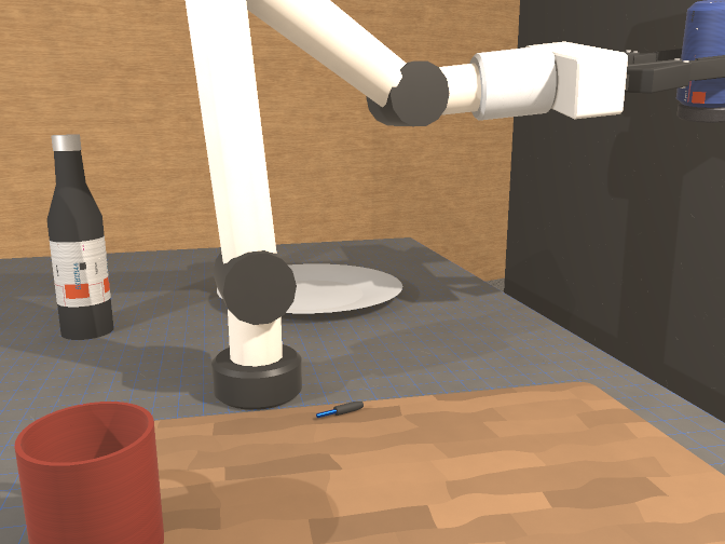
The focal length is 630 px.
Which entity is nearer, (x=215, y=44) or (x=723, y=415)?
(x=215, y=44)

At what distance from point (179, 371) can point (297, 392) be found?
5.43 inches

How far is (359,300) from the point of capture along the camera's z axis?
33.11 inches

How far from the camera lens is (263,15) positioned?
20.30 inches

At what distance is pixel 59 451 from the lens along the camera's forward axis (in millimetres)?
368

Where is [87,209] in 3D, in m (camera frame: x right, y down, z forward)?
(-0.308, -0.070, 0.684)

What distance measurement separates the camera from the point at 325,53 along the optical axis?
1.825ft

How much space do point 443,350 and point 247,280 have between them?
0.851ft

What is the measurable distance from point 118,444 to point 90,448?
17 mm

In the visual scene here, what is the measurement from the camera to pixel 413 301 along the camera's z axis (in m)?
0.86

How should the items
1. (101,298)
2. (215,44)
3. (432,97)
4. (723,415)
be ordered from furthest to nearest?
(723,415) → (101,298) → (432,97) → (215,44)

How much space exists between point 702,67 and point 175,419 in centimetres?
58.2

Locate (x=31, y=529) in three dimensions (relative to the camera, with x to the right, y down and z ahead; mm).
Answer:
(-178, 139, 326)

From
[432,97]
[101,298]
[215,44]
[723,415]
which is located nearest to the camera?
[215,44]

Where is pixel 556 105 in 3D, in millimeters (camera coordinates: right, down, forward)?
(190, -165, 637)

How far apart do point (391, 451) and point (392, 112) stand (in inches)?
12.78

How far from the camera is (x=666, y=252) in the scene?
90.2cm

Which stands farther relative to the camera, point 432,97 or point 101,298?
point 101,298

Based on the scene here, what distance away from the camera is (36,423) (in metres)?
0.35

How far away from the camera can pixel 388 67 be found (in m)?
0.59

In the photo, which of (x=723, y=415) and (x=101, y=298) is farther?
(x=723, y=415)

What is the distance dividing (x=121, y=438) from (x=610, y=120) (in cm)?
88.5

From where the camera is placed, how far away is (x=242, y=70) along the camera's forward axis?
0.49 metres
